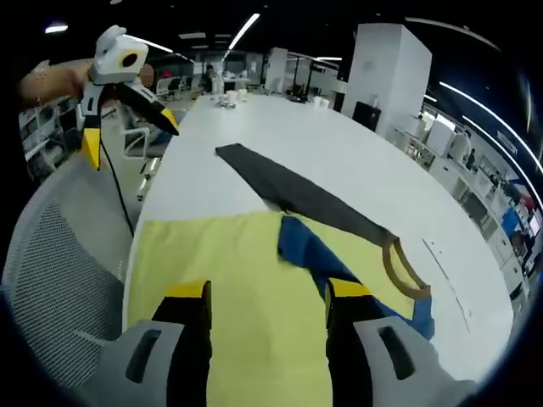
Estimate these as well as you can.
- Between the yellow garment at column 246, row 280 and the spot at pixel column 155, row 220, what's closest to the camera? Answer in a sentence.
- Of the spot at pixel column 155, row 220 and the yellow garment at column 246, row 280, the one nearer the lens is the yellow garment at column 246, row 280.
- For this image, determine the depth of the spot at pixel column 261, row 192. Roughly is fine. Answer in a sentence.
- The spot at pixel column 261, row 192 sits 343 millimetres from the camera.
- When you look at this photo, can you tell me which of the two, the spot at pixel column 313, row 240 or the spot at pixel column 371, row 71, is positioned farther away from the camera that took it? Answer in a sentence.
- Between the spot at pixel column 313, row 240 and the spot at pixel column 371, row 71, the greater distance from the camera belongs to the spot at pixel column 371, row 71.
- Give me the range from the camera to the spot at pixel column 328, row 143. Roughly is fine. Answer in a sentence.
- The camera sees the spot at pixel column 328, row 143 at a depth of 617 millimetres.
- From where this photo was taken, how far away is the spot at pixel column 352, row 206? Roughly is fine. Answer in a sentence.
- Along the camera's viewing axis, the spot at pixel column 352, row 206 is 350 millimetres out.
- The spot at pixel column 355, row 88 — depth? Roughly is fine. Answer in a sentence.
- In camera coordinates, the spot at pixel column 355, row 88 has a depth of 2363 millimetres.
